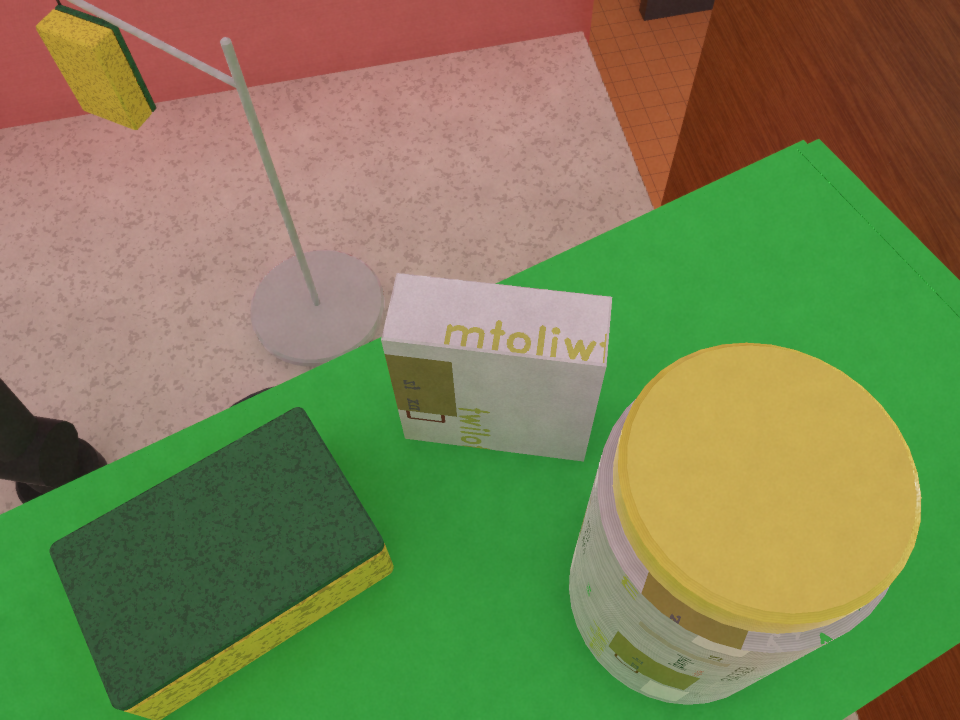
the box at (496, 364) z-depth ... 28.4 centimeters
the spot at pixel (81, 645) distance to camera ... 31.7 centimeters
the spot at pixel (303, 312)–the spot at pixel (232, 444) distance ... 65.7 centimeters
